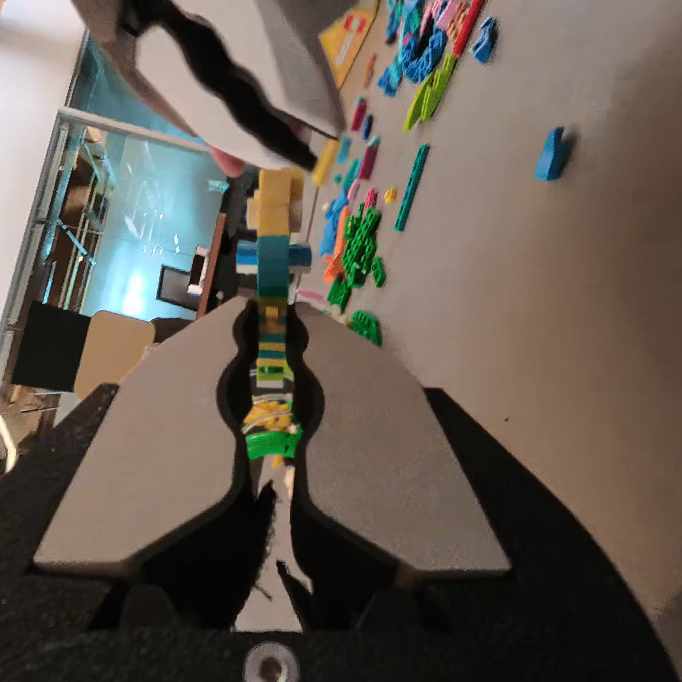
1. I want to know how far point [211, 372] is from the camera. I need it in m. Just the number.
0.095
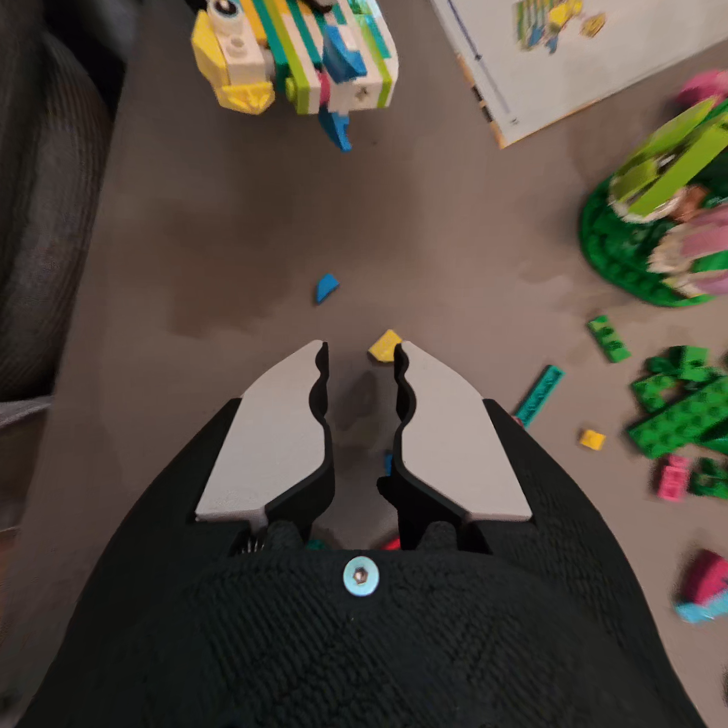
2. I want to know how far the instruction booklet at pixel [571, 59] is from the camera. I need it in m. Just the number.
0.158
